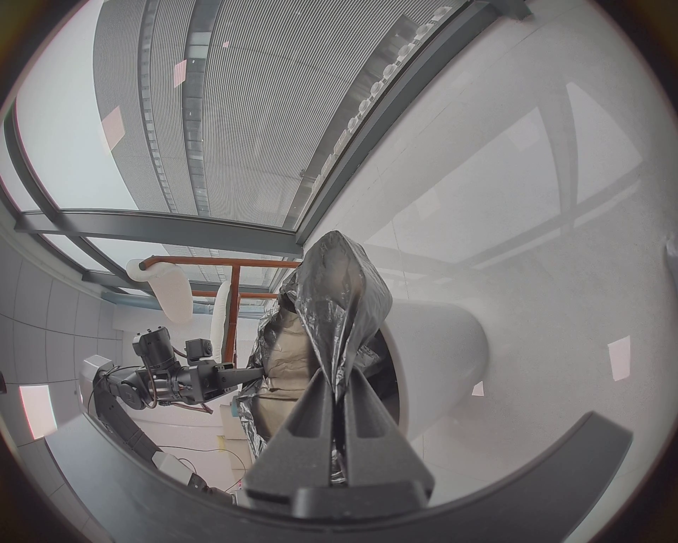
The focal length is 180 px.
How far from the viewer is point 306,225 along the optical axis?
942mm

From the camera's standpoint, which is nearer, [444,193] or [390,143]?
[444,193]

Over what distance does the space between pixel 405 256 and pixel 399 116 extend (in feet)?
1.40

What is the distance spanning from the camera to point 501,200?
223 millimetres

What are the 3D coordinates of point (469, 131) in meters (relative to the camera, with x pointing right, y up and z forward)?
(0.259, 0.278, 0.257)

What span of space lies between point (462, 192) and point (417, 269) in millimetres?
184

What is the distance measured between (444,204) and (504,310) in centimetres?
22.6

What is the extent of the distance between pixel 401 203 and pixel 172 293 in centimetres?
86.4

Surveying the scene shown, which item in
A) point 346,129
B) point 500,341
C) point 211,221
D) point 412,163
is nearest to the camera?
point 500,341

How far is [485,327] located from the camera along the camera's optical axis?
24.0cm

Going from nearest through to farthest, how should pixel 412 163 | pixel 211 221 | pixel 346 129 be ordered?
pixel 412 163, pixel 346 129, pixel 211 221

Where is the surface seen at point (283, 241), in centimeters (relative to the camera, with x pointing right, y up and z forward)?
(-33.5, 18.4, 108.2)

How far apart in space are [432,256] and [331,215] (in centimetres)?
53.2

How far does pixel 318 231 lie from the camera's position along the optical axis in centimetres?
92.0

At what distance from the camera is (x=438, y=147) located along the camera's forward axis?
32.7 cm

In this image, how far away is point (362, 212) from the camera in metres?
0.58

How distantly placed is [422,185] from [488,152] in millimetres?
162

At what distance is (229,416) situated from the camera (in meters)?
2.09

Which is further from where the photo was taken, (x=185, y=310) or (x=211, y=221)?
(x=211, y=221)

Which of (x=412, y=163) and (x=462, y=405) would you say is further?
(x=412, y=163)

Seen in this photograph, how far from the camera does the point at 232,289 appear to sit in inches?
23.13

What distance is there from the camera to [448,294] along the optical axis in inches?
12.21

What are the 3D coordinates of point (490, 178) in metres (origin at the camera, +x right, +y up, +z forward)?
(0.261, 0.160, 0.235)
